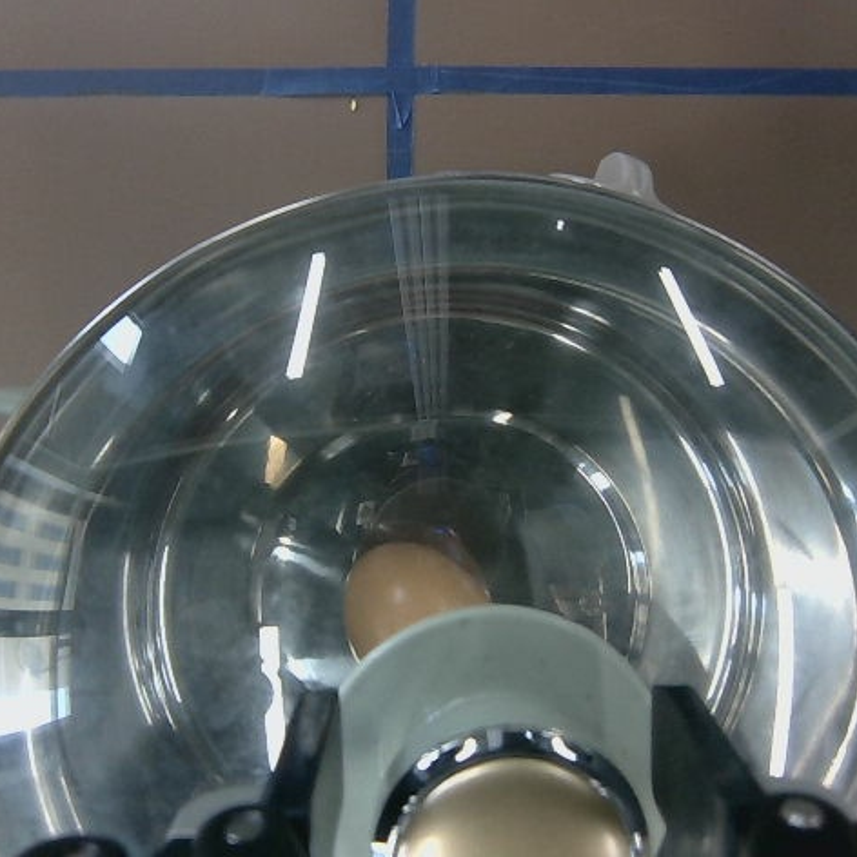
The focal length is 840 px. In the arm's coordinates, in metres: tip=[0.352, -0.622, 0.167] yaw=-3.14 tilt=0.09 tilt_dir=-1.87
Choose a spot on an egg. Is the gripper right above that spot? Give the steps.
Egg: at (403, 583)
Where the gripper would land: (494, 731)
Offset right in the picture ~ -0.018 m
Offset up in the picture ~ 0.009 m
Picture right, in the arm's axes = (cos(yaw), sin(yaw)) = (cos(-3.14), sin(-3.14)) = (-1.000, -0.002)
Picture up, in the arm's axes = (-sin(yaw), cos(yaw)) = (0.002, -1.000)
Move = offset right * picture right + offset up * picture up = -0.018 * (-1.000, -0.002) + 0.009 * (0.002, -1.000) = (0.018, -0.009) m
Target = tip + move = (0.352, -0.622) + (0.018, -0.009) = (0.370, -0.631) m
Distance to move = sqrt(0.018**2 + (-0.009)**2) = 0.02012 m
Lined up (within 0.02 m)? 0.02012 >= 0.02, so no
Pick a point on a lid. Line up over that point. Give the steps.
Lid: at (561, 467)
Where the gripper would land: (494, 731)
Offset right in the picture ~ 0.036 m
Offset up in the picture ~ 0.042 m
Picture right, in the arm's axes = (cos(yaw), sin(yaw)) = (cos(-3.14), sin(-3.14)) = (-1.000, -0.002)
Picture up, in the arm's axes = (-sin(yaw), cos(yaw)) = (0.002, -1.000)
Move = offset right * picture right + offset up * picture up = 0.036 * (-1.000, -0.002) + 0.042 * (0.002, -1.000) = (-0.036, -0.042) m
Target = tip + move = (0.352, -0.622) + (-0.036, -0.042) = (0.316, -0.664) m
Distance to move = sqrt((-0.036)**2 + (-0.042)**2) = 0.055 m
Lined up before moving (within 0.02 m)? 0.055 >= 0.02, so no
